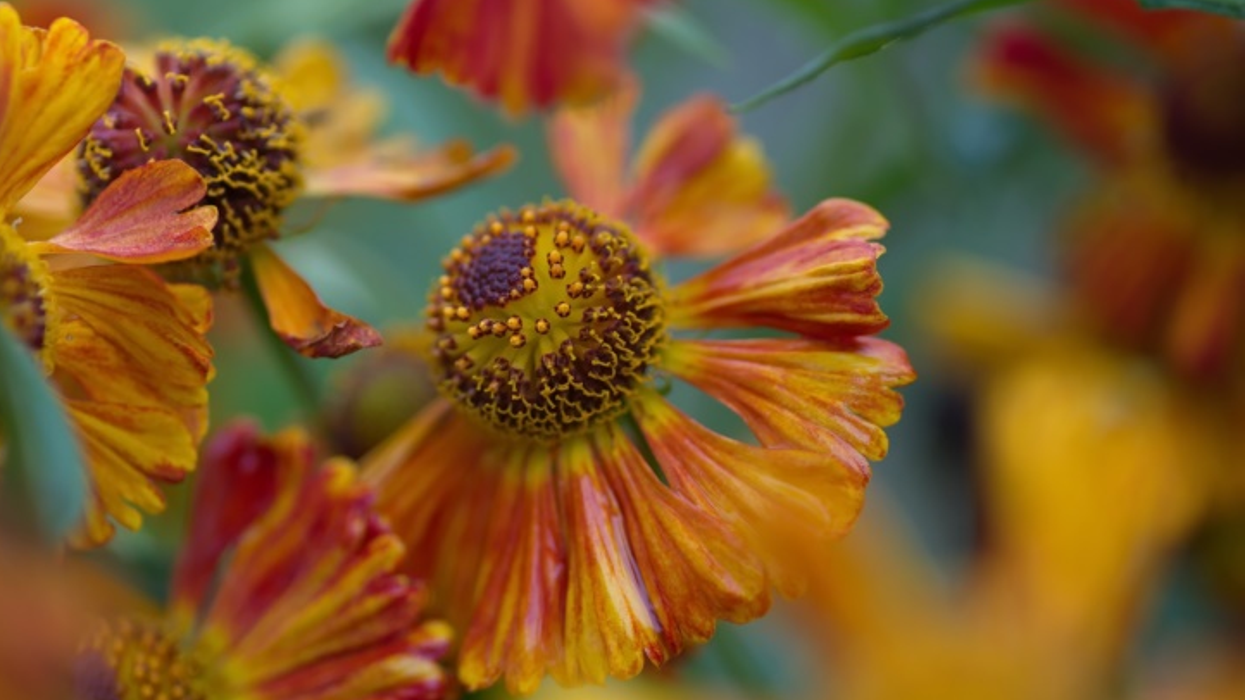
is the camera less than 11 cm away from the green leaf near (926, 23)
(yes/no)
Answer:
No.
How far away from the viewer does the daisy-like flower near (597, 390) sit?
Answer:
19 cm.
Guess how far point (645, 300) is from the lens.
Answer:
19 cm.
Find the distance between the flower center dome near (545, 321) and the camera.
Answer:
19 cm.
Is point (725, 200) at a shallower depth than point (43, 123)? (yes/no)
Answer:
No.
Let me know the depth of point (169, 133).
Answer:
18 cm.
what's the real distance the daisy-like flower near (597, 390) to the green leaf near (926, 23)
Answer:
4 cm.
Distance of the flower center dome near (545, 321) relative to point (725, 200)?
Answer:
3 cm.
